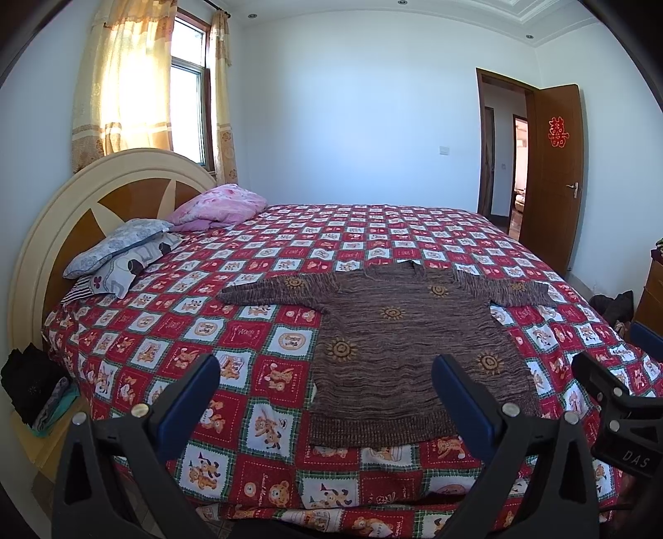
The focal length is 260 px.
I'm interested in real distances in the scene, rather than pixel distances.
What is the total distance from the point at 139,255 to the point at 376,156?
6.811ft

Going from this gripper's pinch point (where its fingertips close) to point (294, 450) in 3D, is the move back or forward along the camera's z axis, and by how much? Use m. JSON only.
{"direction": "forward", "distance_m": 0.140}

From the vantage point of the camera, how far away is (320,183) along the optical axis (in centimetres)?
226.4

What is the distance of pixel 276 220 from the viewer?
127.3cm

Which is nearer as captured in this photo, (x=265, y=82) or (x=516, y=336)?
(x=516, y=336)

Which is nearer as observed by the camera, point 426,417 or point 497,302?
point 426,417

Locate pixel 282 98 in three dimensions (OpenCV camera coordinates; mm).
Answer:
(-393, -1739, 1907)

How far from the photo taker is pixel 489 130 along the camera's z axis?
283.6 centimetres

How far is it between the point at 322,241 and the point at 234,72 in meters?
2.209

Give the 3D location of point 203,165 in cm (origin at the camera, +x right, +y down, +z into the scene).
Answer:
(-95.0, -92.0, 168.0)

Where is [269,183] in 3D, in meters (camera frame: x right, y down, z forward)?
(-0.532, -0.970, 2.302)

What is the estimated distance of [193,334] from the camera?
17.43 inches

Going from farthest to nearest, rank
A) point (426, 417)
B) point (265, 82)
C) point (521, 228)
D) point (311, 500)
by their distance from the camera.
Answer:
1. point (521, 228)
2. point (265, 82)
3. point (426, 417)
4. point (311, 500)

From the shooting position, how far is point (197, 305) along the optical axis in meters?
0.548

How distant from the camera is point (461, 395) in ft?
0.253

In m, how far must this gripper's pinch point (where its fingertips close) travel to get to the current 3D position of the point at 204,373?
0.063

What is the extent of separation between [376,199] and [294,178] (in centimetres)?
80.5

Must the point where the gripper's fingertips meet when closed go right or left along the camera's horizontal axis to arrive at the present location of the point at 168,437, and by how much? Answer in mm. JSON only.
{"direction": "left", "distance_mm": 50}

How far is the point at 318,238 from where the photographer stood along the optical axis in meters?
0.960

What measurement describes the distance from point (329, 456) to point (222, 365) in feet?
0.734

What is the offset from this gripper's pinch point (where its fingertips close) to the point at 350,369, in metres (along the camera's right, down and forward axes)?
(0.041, 0.099, 0.242)

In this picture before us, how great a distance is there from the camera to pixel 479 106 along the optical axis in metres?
1.674

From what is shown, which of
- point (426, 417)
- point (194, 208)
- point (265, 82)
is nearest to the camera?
point (426, 417)

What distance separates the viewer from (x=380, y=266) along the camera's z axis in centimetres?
68.1

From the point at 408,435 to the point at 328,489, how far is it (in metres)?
0.125

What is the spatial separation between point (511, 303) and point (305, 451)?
54.5 centimetres

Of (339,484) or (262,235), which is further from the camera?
(262,235)
